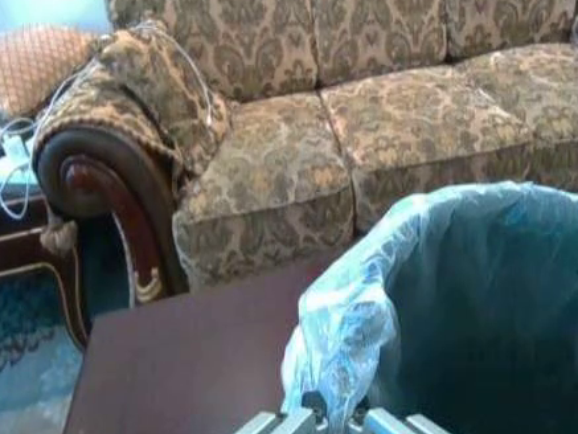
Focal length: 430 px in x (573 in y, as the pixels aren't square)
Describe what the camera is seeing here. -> A patterned sofa with a carved dark wood arm fills the back of the view, with a white cable draped over its armrest. In front of it are a plain dark brown surface and, on the right, an open bin lined with a thin plastic bag. The tips of the gripper show at the bottom edge.
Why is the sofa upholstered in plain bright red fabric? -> It isn't plain red; the fabric is a beige and brown ornate pattern.
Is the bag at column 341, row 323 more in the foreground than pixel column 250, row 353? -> Yep
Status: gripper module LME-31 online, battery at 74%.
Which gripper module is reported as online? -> LME-31
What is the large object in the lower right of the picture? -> A bin with a plastic liner
